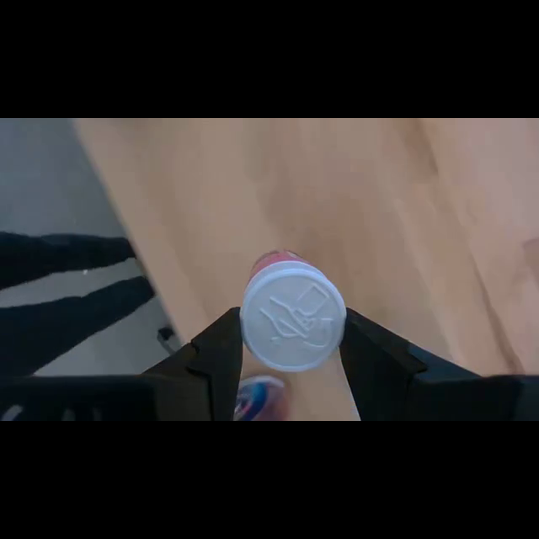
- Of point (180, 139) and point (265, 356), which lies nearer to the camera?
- point (265, 356)
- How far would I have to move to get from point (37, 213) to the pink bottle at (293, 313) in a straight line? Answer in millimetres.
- 1854 mm
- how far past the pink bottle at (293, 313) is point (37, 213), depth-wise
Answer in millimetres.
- 1342 mm
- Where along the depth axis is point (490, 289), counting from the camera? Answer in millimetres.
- 307 mm
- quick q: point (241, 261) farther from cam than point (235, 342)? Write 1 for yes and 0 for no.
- 1
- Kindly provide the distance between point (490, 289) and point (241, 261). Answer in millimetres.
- 291 mm
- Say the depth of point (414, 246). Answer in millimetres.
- 315 mm
